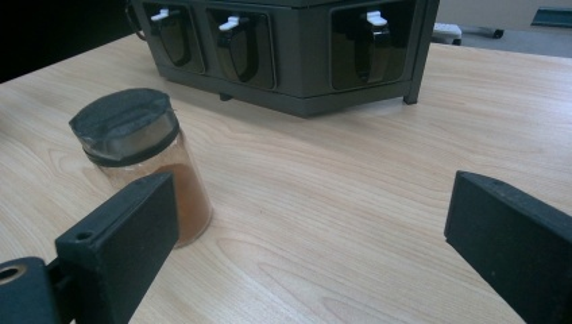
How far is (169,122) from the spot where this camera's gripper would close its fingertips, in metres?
0.119

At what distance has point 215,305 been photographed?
0.666 feet

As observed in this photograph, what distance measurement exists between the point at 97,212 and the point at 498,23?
1.795 metres

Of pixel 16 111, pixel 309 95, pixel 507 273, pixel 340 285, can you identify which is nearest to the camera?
pixel 507 273

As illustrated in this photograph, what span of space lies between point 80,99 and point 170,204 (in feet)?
1.594

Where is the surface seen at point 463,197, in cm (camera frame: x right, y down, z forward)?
(5.3, 1.1, 8.7)

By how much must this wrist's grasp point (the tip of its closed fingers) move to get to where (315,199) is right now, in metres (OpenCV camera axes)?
(0.018, 0.028, 0.160)

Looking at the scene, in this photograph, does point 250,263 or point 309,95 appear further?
point 309,95

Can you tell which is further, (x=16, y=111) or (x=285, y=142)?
(x=16, y=111)

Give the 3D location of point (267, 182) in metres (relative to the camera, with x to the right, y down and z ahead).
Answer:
(-0.018, 0.021, 0.292)

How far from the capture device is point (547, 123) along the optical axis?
331 millimetres

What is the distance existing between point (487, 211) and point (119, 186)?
0.662ft

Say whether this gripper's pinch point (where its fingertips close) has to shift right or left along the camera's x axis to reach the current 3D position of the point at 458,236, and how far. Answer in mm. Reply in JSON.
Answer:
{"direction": "right", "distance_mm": 45}

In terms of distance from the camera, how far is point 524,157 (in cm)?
29.3

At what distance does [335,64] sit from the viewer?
324 millimetres

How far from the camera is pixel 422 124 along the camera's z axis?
348 millimetres

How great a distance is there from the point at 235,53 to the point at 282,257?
228 millimetres

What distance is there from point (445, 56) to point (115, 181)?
0.520 metres

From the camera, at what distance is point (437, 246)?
22.6cm

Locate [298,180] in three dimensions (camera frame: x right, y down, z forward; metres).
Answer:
(0.013, 0.018, 0.293)

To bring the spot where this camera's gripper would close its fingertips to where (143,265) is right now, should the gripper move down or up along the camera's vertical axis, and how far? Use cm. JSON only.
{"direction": "down", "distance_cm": 2.0}

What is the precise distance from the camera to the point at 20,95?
1.615ft

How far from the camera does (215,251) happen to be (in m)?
0.236

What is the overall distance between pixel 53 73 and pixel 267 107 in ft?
1.517

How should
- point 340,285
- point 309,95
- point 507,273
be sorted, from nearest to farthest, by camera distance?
point 507,273 < point 340,285 < point 309,95

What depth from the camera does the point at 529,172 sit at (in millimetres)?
278
